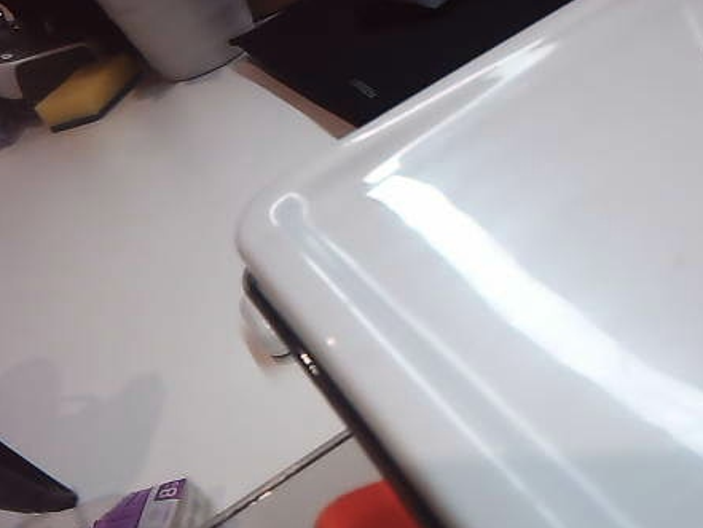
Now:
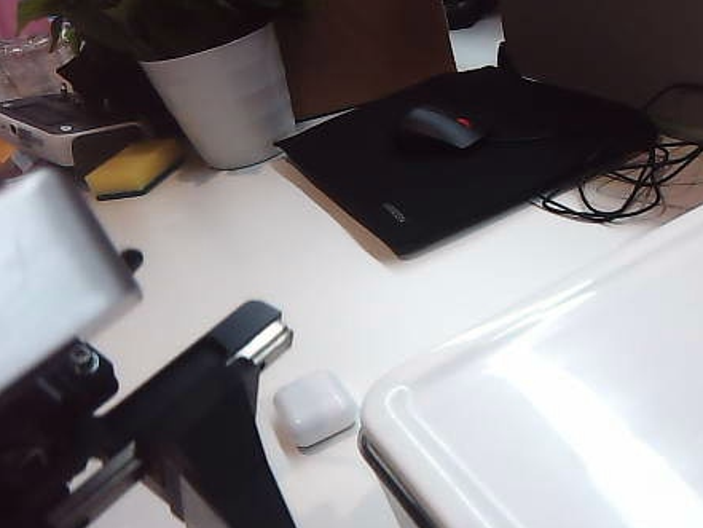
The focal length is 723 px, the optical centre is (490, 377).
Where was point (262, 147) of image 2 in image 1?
[218, 49]
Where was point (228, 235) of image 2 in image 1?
[187, 145]
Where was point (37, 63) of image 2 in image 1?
out of view
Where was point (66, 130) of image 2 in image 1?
[6, 58]
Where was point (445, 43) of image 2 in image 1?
out of view
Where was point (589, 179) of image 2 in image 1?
hidden
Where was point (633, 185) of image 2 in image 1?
hidden
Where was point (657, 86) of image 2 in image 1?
out of view
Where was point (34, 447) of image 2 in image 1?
out of view
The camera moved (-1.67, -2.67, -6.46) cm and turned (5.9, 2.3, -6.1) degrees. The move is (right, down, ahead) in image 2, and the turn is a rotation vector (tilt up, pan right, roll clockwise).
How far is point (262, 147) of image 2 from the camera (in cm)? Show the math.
In image 1: (218, 49)
Lens distortion: small
Corrected for the turn = (218, 49) rotated by (-5.9, -2.3, 6.1) degrees = (228, 104)
Parallax in y = 104 − 147 = -43 px
Pixels from centre = 104 − 377 = -273 px
Depth = (focal length × move down − pixels from centre × move ahead) / parallax = (723 × (-2.67) − (-273) × (-6.46)) / (-43) = (-1930.41 − 1763.58) / (-43) = -3693.99 / (-43) = 85.9 cm
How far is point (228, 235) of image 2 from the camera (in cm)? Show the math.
In image 1: (187, 145)
Lens distortion: small
Corrected for the turn = (187, 145) rotated by (-5.9, -2.3, 6.1) degrees = (184, 190)
Parallax in y = 190 − 235 = -45 px
Pixels from centre = 190 − 377 = -187 px
Depth = (focal length × move down − pixels from centre × move ahead) / parallax = (723 × (-2.67) − (-187) × (-6.46)) / (-45) = (-1930.41 − 1208.02) / (-45) = -3138.43 / (-45) = 69.7 cm
